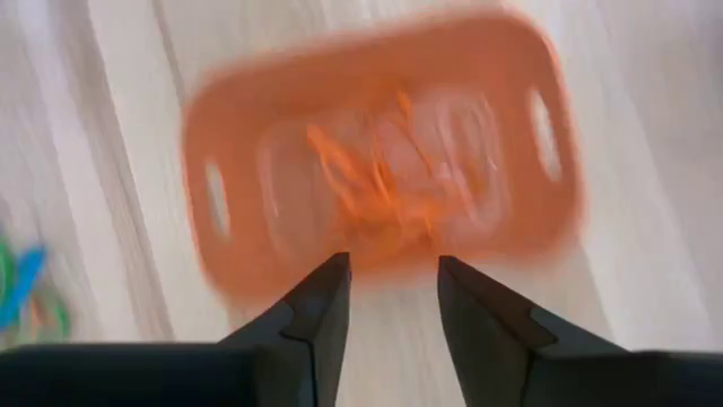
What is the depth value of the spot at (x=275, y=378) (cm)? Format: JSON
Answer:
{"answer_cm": 3.8}
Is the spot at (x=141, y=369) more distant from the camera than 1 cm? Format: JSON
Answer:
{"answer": true}
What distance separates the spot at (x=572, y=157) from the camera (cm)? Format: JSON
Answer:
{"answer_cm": 13.7}
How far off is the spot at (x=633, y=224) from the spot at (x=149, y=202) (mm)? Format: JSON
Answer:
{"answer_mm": 267}
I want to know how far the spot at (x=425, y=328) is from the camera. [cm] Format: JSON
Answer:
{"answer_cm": 19.6}
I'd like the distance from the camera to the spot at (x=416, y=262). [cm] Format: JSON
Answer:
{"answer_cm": 17.7}
